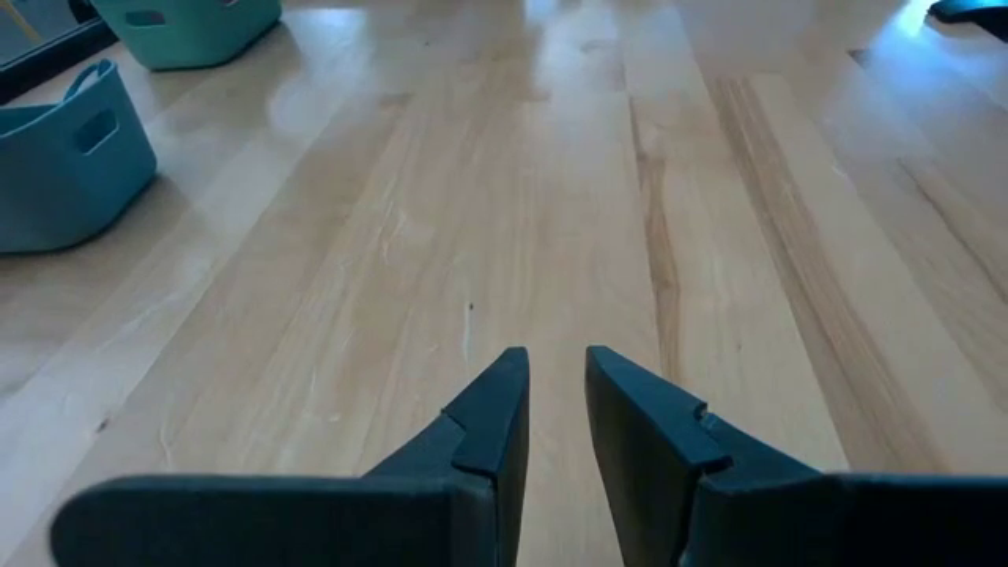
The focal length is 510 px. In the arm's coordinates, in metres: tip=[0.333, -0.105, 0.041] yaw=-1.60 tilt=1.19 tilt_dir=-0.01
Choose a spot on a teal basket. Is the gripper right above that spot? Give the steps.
Teal basket: at (79, 163)
Going straight down, the gripper lands at: (555, 487)
Gap right in the image ~ -0.211 m
Gap up in the image ~ 0.146 m
Image right, in the arm's axes = (cos(yaw), sin(yaw)) = (cos(-1.60), sin(-1.60)) = (-0.029, -1.000)
Image up, in the arm's axes = (-sin(yaw), cos(yaw)) = (1.000, -0.029)
Move = gap right * image right + gap up * image up = -0.211 * (-0.029, -1.000) + 0.146 * (1.000, -0.029) = (0.152, 0.207) m
New position = tip + move = (0.333, -0.105) + (0.152, 0.207) = (0.485, 0.102) m
Distance to move = sqrt(0.152**2 + 0.207**2) = 0.257 m
Lined up (within 0.02 m)? 0.257 >= 0.02, so no
